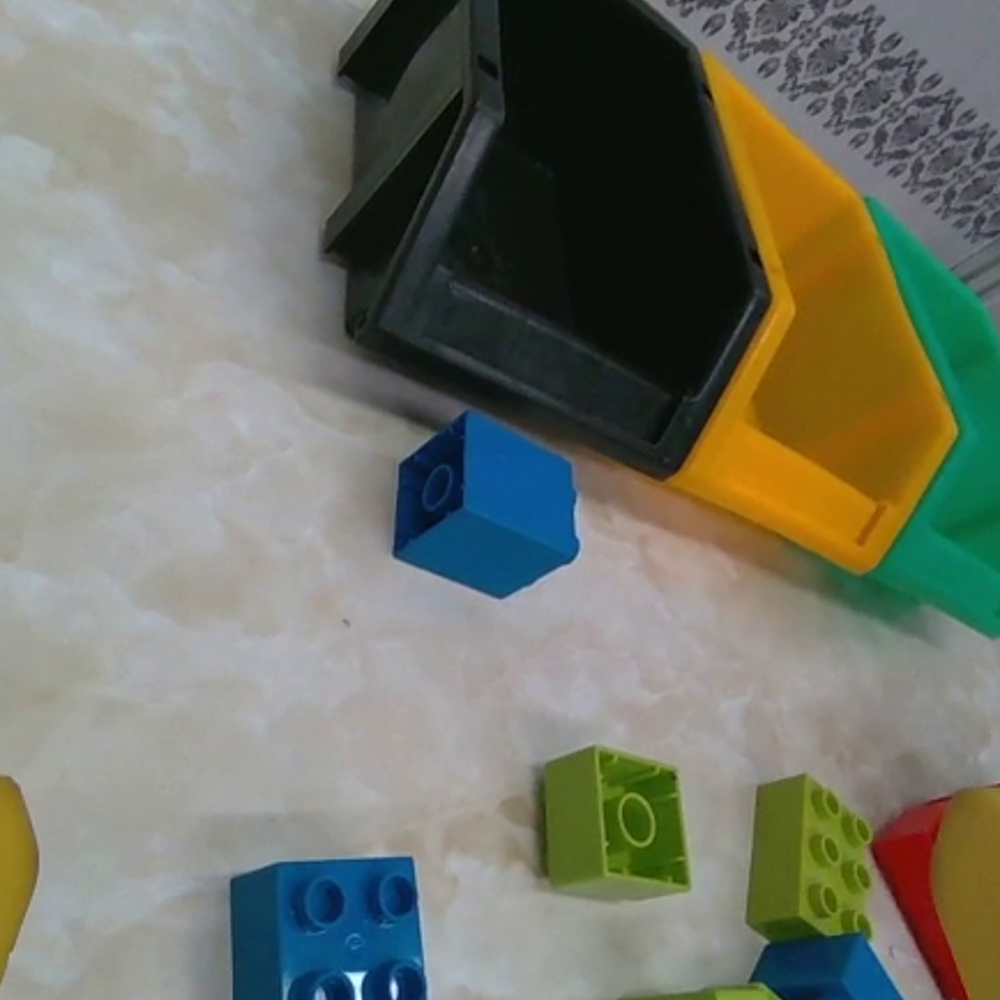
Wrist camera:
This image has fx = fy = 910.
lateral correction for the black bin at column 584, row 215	right
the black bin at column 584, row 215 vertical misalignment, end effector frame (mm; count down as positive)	-13
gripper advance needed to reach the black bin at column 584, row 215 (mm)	318
